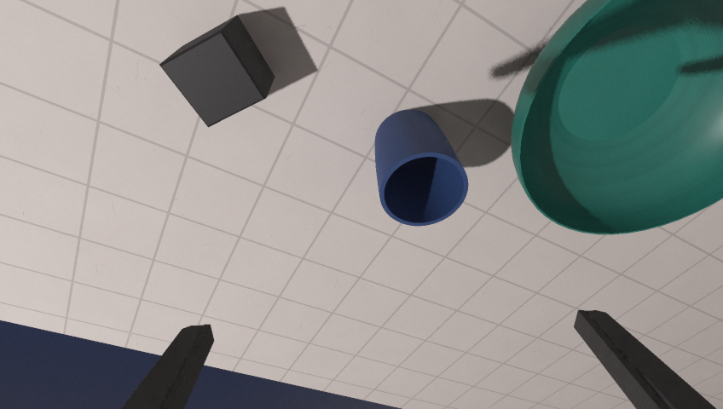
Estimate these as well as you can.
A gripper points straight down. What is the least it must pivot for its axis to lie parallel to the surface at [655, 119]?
About 66°.
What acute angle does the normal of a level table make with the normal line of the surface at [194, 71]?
About 0°.
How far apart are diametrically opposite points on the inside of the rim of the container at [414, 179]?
About 5 centimetres.
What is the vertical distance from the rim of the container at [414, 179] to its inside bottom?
About 6 centimetres.
